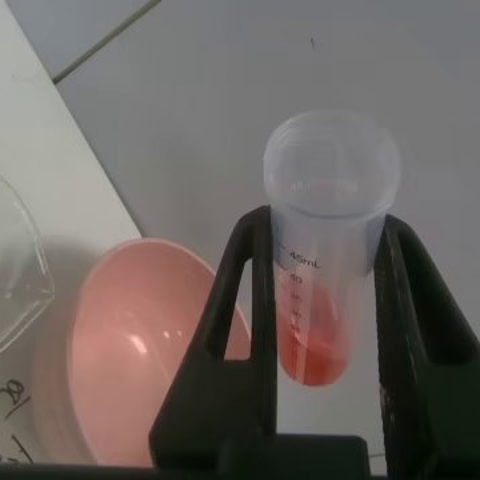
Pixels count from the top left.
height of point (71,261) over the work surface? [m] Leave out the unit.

0.000

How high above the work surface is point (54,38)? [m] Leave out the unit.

0.022

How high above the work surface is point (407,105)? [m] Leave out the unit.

0.232

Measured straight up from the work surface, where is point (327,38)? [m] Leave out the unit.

0.204

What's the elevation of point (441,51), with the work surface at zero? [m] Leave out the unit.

0.261

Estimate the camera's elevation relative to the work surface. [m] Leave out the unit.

0.243

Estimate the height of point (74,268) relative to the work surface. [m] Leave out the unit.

0.000

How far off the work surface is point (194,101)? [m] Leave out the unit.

0.100

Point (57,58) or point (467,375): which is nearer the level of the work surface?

point (57,58)

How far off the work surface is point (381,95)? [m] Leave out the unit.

0.219

